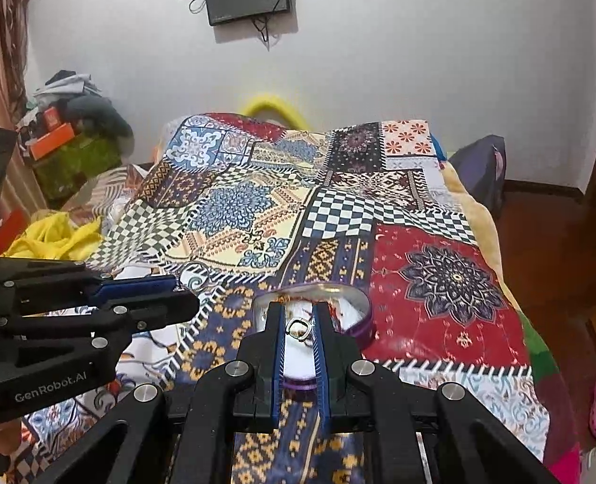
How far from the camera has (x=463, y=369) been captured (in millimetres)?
183

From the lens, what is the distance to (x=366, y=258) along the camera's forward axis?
0.305 m

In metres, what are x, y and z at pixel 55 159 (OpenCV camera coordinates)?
(-1.325, -0.448, 1.142)

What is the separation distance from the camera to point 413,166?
24.44 inches

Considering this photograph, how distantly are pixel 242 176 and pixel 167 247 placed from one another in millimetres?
272

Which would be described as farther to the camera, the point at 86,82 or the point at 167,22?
the point at 86,82

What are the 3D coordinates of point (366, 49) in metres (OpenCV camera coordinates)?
(0.322, -0.887, 1.110)

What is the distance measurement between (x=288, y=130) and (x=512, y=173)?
55.35 inches

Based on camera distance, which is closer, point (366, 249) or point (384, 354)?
point (384, 354)

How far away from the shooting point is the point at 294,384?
0.179 meters

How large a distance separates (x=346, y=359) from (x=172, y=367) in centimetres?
20.6

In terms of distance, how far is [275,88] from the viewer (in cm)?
129.8

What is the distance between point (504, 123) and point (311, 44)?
1.086 m

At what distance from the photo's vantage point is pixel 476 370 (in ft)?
0.593

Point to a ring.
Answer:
(299,328)

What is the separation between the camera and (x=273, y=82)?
1.281 m

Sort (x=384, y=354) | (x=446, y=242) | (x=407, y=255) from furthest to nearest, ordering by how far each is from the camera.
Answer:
1. (x=446, y=242)
2. (x=407, y=255)
3. (x=384, y=354)

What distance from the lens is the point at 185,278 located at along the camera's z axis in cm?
32.1
